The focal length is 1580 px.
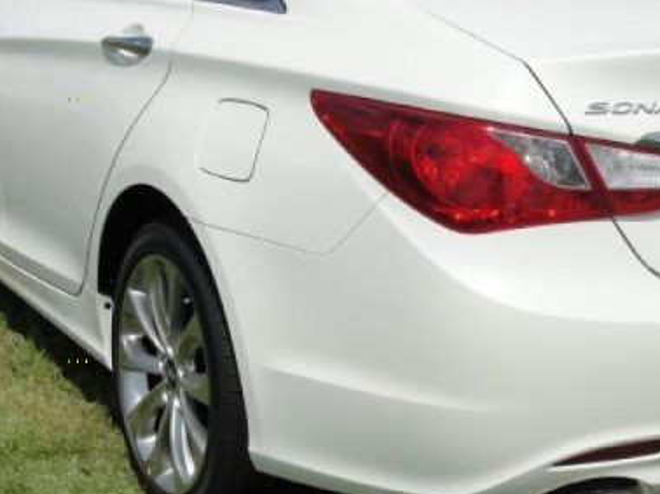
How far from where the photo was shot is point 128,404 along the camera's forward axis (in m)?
3.76

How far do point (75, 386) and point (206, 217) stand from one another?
1410 mm

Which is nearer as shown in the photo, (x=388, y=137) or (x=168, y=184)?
(x=388, y=137)

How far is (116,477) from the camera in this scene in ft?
12.5

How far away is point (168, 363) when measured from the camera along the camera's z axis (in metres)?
3.58

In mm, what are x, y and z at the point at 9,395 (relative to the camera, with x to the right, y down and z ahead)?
(-878, 408, 4374)

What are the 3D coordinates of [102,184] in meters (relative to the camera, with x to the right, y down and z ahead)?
(-0.53, -0.15, 3.74)

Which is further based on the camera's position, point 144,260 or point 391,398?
point 144,260

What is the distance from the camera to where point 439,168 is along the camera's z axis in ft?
9.10

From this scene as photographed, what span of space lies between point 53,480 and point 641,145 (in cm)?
173

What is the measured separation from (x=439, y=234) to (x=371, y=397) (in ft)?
1.13

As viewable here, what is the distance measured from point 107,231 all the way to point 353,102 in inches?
41.6

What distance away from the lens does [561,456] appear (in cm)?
278

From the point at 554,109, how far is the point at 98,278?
5.00 feet

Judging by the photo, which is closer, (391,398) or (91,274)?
(391,398)

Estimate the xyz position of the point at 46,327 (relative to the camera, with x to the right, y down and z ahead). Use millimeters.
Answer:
(-893, 254, 5023)

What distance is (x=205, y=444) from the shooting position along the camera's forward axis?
3.39 metres

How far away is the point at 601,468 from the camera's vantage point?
9.25 ft

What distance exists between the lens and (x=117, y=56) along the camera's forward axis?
374 cm

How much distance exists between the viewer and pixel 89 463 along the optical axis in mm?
3900

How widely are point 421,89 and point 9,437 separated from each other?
1721 mm
